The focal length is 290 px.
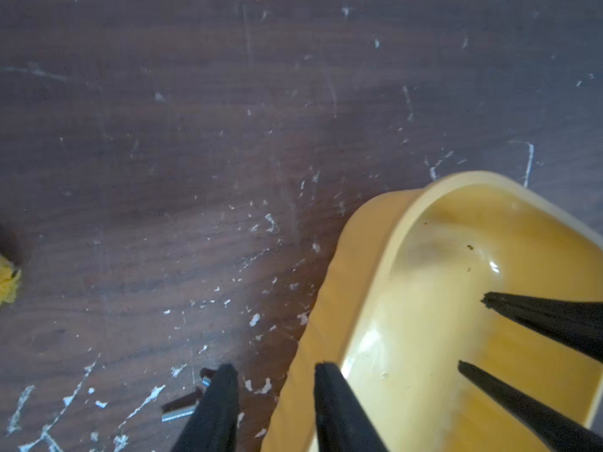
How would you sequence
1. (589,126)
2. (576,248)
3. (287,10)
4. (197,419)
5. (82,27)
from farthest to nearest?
(589,126) > (576,248) > (287,10) > (82,27) > (197,419)

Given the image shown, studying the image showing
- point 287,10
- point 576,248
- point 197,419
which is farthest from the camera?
point 576,248

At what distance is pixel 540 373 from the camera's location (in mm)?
210

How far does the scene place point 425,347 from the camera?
0.723 ft

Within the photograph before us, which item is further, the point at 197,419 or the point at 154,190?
the point at 154,190

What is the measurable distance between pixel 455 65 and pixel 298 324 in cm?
19.2

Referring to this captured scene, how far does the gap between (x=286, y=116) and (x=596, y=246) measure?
181 millimetres

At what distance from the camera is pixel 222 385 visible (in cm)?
8.0

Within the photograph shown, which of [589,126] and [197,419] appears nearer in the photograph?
[197,419]

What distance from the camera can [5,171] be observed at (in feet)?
0.399

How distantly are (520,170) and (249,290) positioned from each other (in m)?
0.218

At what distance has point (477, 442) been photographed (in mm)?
222

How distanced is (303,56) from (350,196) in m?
0.083

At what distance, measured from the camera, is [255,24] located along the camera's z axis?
0.153 meters

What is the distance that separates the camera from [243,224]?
6.48 inches

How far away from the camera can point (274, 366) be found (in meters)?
0.182

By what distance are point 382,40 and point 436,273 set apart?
150 millimetres

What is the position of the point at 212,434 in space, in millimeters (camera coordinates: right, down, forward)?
(-20, 44, 64)

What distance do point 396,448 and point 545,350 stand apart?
119mm

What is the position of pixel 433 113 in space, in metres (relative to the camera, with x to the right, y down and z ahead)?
(0.087, -0.071, 0.200)

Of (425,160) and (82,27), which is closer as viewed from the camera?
(82,27)

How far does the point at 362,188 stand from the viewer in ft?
0.619

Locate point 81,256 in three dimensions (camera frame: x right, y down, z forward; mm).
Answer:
(-114, 15, 137)
